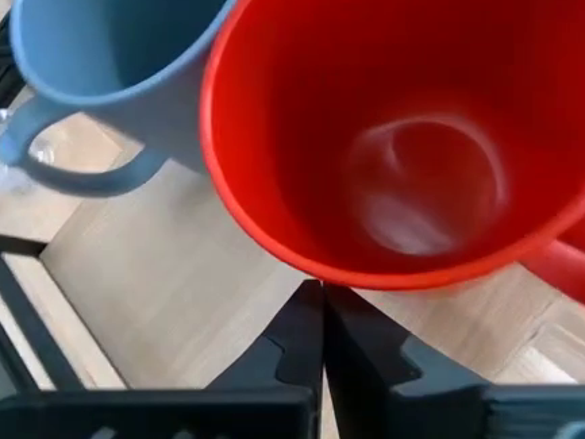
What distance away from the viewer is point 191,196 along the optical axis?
0.681 feet

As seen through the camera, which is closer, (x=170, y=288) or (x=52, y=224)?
(x=170, y=288)

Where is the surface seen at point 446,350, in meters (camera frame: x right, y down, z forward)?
(0.055, 0.047, 0.157)

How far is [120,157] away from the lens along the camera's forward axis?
42.1 centimetres

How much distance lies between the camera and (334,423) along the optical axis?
0.548 ft

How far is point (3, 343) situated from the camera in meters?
0.41

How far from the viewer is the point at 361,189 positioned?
14.1 cm

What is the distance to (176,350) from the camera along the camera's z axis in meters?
0.20

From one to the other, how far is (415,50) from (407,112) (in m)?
0.02

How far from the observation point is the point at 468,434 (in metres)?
0.04

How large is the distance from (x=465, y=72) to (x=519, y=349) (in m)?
0.10

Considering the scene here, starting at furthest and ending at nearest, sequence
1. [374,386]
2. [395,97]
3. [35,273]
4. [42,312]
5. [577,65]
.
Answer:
[35,273], [42,312], [395,97], [577,65], [374,386]

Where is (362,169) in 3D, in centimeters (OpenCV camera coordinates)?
(2.3, -1.6, 14.2)

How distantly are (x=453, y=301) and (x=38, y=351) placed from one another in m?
0.17

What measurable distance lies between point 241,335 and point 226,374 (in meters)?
0.13

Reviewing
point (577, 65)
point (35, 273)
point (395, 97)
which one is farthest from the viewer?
point (35, 273)

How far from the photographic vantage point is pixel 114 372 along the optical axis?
199 mm

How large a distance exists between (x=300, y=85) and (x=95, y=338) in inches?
6.44

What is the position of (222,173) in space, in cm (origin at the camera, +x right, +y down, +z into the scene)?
(-1.4, -0.9, 8.9)

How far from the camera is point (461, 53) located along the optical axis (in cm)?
11.6

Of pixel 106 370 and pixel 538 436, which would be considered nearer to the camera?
pixel 538 436

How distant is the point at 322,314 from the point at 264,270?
0.10 meters

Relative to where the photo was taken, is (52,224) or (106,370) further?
(52,224)
